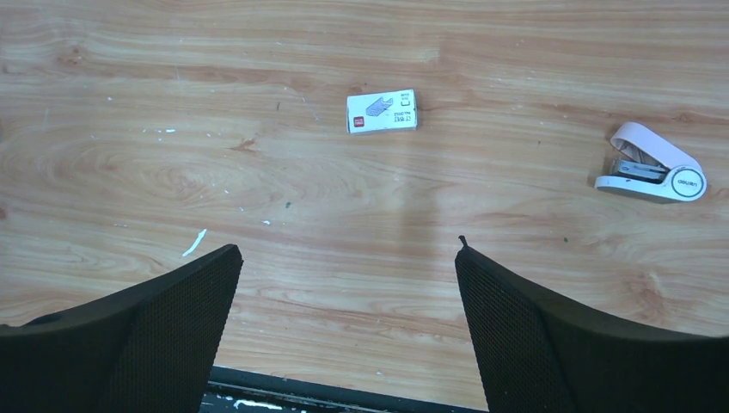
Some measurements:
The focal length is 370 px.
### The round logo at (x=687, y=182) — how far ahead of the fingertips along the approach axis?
approximately 10.2 cm

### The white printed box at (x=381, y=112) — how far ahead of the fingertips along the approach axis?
approximately 17.0 cm

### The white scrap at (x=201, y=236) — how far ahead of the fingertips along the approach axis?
approximately 11.5 cm

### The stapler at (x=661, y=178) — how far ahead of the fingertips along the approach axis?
approximately 11.0 cm

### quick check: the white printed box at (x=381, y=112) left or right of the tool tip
right

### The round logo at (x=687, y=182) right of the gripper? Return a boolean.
true

